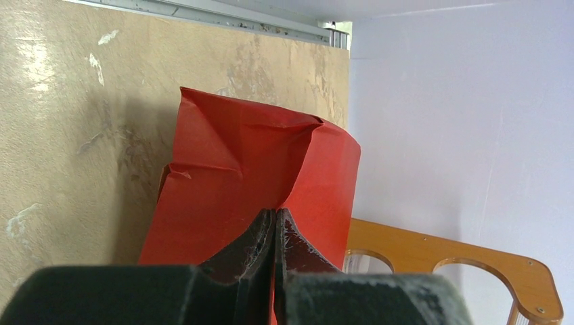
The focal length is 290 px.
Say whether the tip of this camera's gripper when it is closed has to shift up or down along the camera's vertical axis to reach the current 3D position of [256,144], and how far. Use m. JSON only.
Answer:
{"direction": "up", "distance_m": 0.036}

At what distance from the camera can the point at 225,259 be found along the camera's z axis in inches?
3.17

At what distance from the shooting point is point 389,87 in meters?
0.512

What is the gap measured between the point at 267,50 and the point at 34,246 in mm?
247

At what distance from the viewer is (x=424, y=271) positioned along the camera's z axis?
0.400 meters

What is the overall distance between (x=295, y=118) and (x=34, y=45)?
0.439 feet

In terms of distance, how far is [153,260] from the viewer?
6.73 inches

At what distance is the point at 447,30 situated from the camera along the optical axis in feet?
1.468

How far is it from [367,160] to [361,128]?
2.44 inches

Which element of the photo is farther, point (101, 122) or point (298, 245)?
point (101, 122)

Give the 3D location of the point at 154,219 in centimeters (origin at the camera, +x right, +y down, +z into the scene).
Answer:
(-8.2, 3.3, 17.4)

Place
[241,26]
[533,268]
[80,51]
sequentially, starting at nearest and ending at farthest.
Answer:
[80,51]
[241,26]
[533,268]

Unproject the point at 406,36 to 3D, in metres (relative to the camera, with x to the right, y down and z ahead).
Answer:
(0.192, -0.213, 0.480)

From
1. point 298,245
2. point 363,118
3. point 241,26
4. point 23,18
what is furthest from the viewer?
point 363,118

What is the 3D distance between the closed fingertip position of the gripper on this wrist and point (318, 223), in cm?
4.3

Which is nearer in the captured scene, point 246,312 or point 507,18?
point 246,312

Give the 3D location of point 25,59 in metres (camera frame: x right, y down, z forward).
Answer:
(-0.128, -0.051, 0.139)

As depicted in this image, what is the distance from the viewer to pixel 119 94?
0.179 metres

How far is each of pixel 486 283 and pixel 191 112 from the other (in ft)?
1.894

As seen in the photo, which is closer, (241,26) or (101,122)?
(101,122)

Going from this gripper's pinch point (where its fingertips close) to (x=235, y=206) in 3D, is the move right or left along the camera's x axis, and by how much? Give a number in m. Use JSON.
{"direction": "left", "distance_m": 0.025}

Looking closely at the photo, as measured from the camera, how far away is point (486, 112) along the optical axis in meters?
0.447

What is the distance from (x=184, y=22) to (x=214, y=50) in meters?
0.033

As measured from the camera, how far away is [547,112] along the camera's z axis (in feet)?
1.342

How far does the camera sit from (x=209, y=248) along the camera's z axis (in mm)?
168

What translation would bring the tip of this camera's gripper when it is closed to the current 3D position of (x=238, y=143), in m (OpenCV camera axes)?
(-0.023, -0.037, 0.021)

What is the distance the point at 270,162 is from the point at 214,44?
13.6cm
